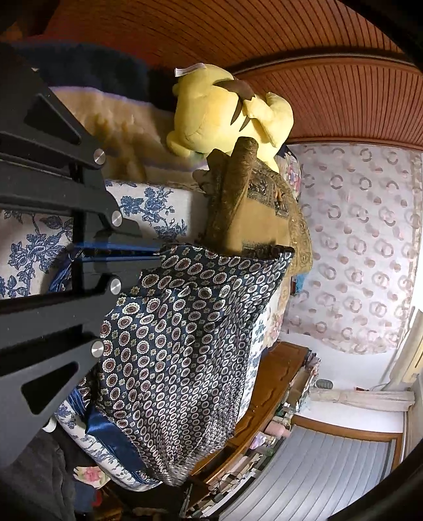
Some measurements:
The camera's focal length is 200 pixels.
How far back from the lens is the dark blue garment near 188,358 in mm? 243 mm.
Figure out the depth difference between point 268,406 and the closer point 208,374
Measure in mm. 925 mm.
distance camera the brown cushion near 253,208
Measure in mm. 239 mm.
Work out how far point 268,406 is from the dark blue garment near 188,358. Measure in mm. 1521 mm.
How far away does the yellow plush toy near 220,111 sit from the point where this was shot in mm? 332 mm.
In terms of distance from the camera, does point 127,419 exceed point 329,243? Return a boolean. False
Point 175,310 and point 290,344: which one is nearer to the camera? Point 175,310.
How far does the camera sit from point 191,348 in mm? 244 mm.
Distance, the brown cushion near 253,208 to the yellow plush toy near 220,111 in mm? 254 mm.
